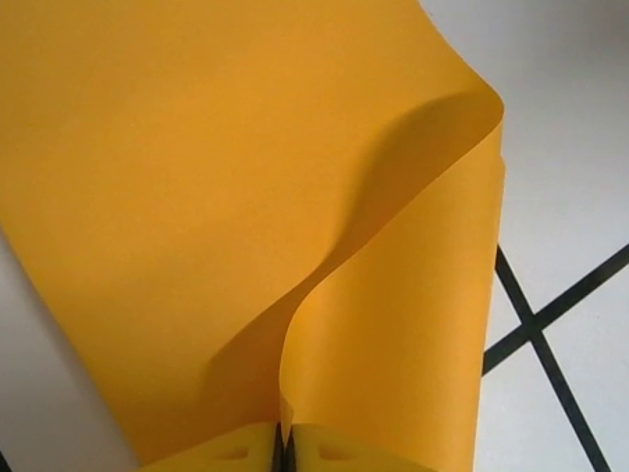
The spot at pixel <80, 298> appears at a camera distance of 3.3 inches.
The paper at <184, 120> and the spot at pixel <409, 361> are 2.3 inches apart.
In the real scene, the spot at pixel <452, 457> and the spot at pixel <39, 417> are separated by 2.8 inches, point to point.
In camera coordinates, the paper at <184, 120> has a depth of 3.8 inches.
The spot at pixel <343, 59> has a depth from the camera of 4.3 inches.
The estimated depth of the spot at pixel <452, 457> from the camera is 4.0 inches.
